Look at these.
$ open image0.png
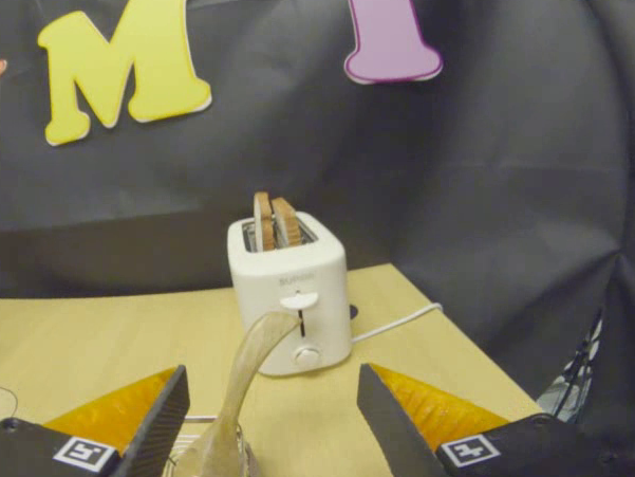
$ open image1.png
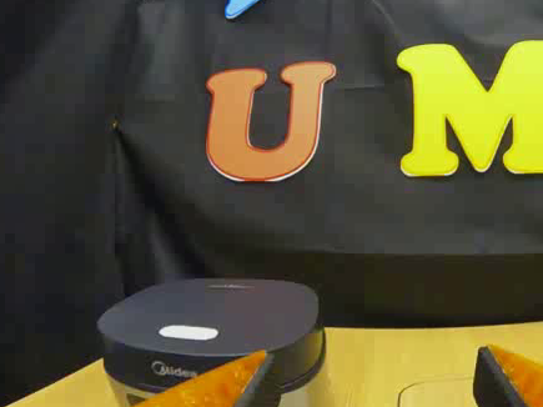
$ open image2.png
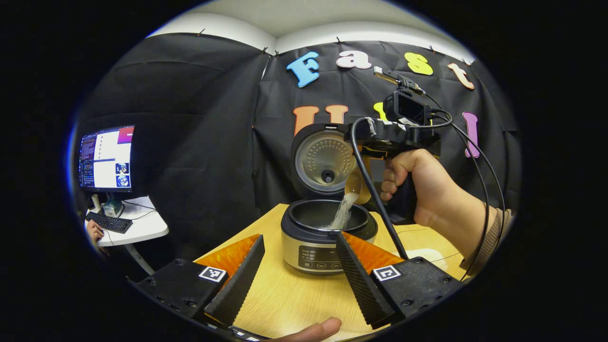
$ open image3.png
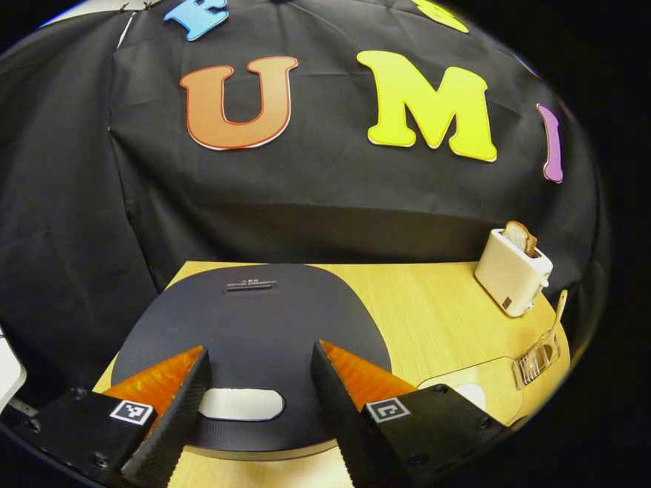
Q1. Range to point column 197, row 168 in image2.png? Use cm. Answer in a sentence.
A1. The range from the camera to point column 197, row 168 in image2.png is 65.4 cm.

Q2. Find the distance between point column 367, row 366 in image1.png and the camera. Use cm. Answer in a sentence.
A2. Measured from the camera, point column 367, row 366 in image1.png is 56.7 cm away.

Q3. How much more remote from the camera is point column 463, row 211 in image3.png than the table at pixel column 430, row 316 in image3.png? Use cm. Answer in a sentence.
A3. Measured from the camera, point column 463, row 211 in image3.png sits behind the table at pixel column 430, row 316 in image3.png by 7.7 cm.

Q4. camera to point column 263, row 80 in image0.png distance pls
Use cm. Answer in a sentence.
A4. From the look of it, point column 263, row 80 in image0.png is 44.5 cm from the camera.

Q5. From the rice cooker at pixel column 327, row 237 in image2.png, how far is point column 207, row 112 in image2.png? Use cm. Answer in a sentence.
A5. distance from the rice cooker at pixel column 327, row 237 in image2.png to point column 207, row 112 in image2.png is roughly 87.3 cm

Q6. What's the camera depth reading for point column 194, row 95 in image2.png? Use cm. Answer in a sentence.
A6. Point column 194, row 95 in image2.png appears at a camera distance of 56.2 cm.

